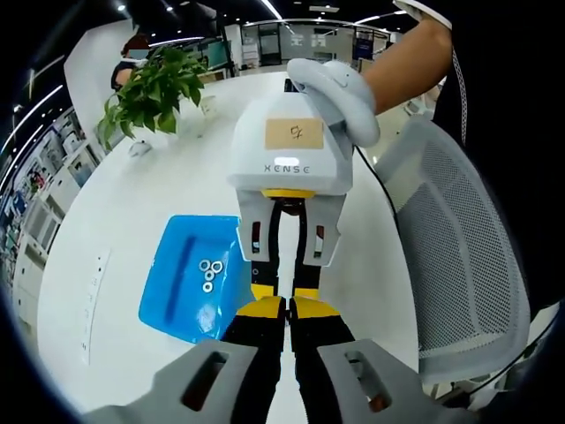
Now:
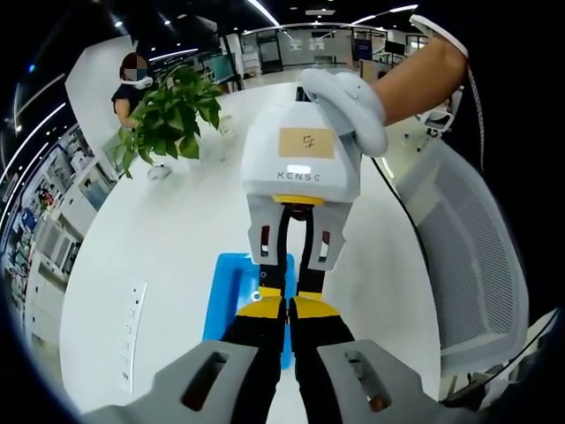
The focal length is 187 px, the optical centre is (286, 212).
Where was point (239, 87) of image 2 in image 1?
[232, 75]
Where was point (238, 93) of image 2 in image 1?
[230, 80]
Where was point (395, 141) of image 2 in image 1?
[386, 139]
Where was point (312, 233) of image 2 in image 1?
moved
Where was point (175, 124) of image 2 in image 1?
[153, 96]
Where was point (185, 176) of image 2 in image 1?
[164, 152]
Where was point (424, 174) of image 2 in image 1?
[404, 151]
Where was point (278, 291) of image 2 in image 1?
moved
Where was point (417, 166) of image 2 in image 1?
[396, 143]
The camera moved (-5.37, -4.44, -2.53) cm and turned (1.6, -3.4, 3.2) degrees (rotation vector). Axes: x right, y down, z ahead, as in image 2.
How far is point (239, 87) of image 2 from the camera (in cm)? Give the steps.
Match in image 1: (232, 75)
Lens distortion: too large to triangulate
Depth ≈ 145.4 cm
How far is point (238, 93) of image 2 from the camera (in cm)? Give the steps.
Match in image 1: (230, 80)
Lens distortion: too large to triangulate
Depth ≈ 129.0 cm
